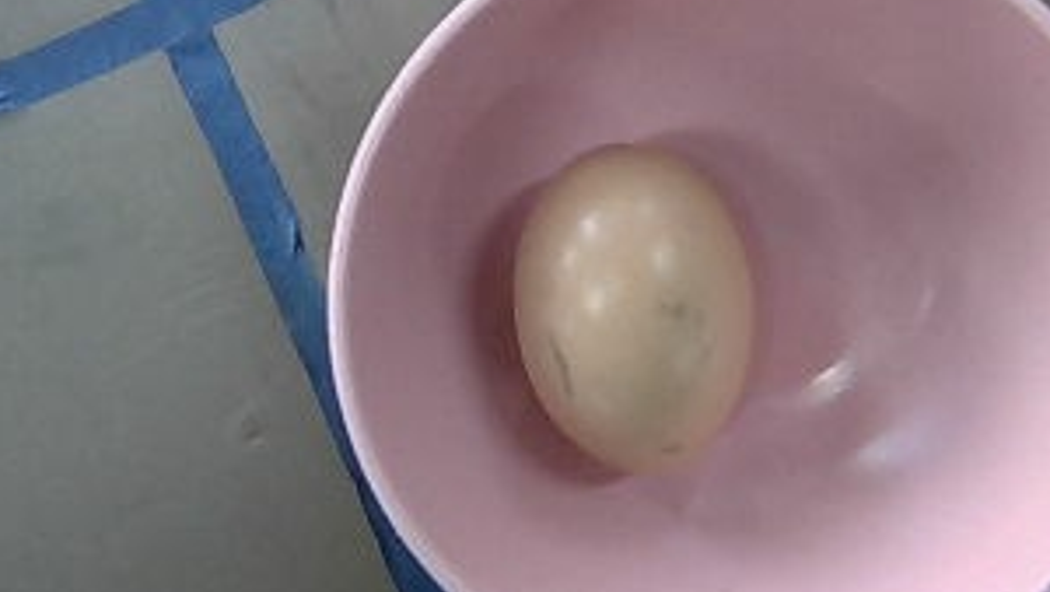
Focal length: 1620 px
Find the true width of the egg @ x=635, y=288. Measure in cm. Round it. about 4 cm
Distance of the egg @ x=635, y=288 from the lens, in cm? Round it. about 28 cm
